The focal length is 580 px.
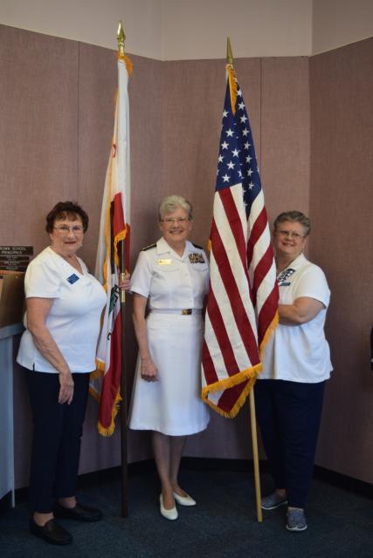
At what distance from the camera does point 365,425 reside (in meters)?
3.42

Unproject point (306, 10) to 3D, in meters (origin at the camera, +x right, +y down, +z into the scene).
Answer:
(0.78, -1.75, 3.73)

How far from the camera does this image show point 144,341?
3.11m

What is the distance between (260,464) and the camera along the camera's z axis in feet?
12.5

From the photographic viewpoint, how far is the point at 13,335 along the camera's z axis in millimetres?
3146

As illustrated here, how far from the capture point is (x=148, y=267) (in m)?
3.15

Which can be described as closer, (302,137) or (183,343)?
(183,343)

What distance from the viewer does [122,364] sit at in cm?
313

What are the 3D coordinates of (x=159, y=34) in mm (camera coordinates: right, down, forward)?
(-179, -1621, 3805)

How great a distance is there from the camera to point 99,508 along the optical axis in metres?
3.21

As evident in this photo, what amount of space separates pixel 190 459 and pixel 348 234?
1799 millimetres

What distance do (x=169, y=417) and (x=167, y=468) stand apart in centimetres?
33

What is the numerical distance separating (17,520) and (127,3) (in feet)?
10.3

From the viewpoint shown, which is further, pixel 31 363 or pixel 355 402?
pixel 355 402

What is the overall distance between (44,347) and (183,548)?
1.17 m

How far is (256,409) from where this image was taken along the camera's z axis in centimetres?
330

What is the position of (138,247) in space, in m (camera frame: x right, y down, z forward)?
(-0.31, -0.21, 3.70)

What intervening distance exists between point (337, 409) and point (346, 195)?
1.32 meters

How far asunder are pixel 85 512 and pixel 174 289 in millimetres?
1279

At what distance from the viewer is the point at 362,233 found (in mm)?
3432

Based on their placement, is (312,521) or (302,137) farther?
(302,137)
